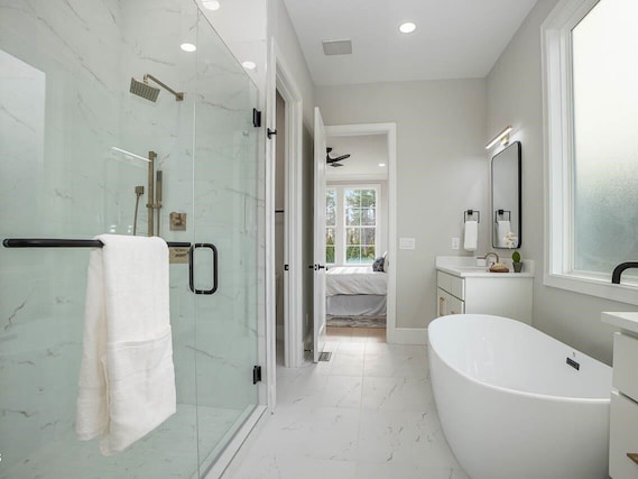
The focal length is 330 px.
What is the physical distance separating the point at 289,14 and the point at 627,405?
2.86 metres

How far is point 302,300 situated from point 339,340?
86 centimetres

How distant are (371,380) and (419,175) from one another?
2.10 metres

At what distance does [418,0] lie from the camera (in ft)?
7.60

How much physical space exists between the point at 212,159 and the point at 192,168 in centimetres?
15

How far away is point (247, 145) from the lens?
1.94 metres

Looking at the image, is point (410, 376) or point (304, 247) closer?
point (410, 376)

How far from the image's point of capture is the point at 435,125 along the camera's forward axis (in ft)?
11.2

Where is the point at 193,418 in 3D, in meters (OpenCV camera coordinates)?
(-0.55, 0.79, 1.45)

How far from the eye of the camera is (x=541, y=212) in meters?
2.26

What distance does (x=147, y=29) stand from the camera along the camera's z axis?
5.40ft

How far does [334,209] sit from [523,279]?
5.36m

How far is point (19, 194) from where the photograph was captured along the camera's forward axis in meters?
1.13

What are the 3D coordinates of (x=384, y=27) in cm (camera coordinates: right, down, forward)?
(52, -168, 260)

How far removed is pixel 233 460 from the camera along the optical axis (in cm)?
154

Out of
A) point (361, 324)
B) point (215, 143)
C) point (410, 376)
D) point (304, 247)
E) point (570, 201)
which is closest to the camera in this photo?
point (215, 143)

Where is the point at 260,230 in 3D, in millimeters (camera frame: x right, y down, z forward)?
(-352, -53, 1986)

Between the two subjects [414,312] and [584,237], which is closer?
[584,237]

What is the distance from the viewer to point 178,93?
159cm

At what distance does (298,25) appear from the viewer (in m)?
2.59

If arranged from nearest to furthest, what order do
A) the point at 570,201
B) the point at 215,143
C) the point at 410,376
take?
the point at 215,143
the point at 570,201
the point at 410,376

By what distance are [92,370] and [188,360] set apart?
2.02ft

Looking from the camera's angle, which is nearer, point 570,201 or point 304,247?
point 570,201
